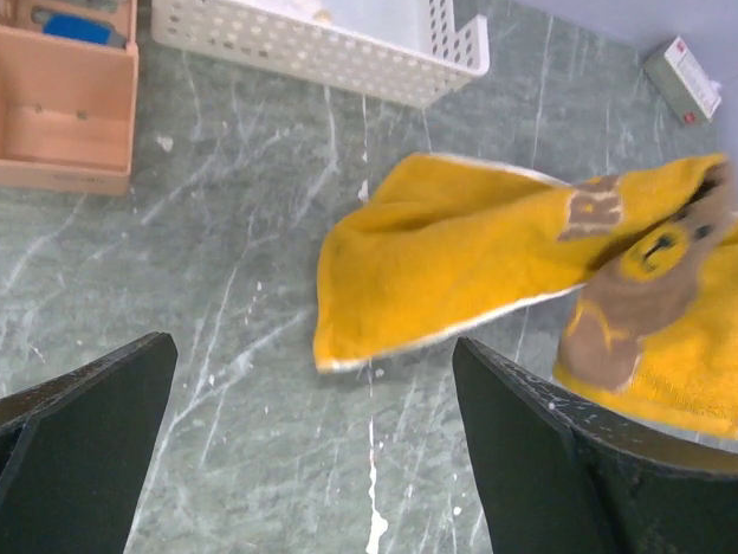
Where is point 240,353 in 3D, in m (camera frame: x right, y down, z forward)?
(-0.100, 0.060, 0.392)

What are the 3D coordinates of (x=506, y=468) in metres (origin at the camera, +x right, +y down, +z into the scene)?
(0.028, 0.039, 0.104)

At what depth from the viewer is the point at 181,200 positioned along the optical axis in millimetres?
394

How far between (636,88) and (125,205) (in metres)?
0.682

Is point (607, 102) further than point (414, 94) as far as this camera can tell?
Yes

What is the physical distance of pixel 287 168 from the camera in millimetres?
444

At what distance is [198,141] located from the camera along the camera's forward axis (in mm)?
410

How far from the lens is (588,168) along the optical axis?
2.092 feet

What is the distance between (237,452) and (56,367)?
0.141 metres

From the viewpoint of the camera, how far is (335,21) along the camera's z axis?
0.497 metres

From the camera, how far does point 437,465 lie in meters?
0.455

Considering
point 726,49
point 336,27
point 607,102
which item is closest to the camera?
point 336,27

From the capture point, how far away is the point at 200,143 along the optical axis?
16.16 inches

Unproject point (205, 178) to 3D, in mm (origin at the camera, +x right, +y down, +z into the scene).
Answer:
(-133, -80, 407)

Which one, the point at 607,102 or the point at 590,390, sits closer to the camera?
the point at 590,390

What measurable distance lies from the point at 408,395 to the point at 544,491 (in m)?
0.375

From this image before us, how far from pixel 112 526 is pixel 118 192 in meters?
0.317

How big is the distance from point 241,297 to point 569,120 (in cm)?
46.7

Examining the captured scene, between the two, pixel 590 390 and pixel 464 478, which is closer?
pixel 590 390

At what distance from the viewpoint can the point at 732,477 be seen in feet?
0.157

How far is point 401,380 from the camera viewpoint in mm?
455

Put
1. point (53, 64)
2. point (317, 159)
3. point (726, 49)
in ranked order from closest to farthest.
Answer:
point (53, 64)
point (317, 159)
point (726, 49)

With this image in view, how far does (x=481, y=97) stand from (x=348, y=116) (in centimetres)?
17.7
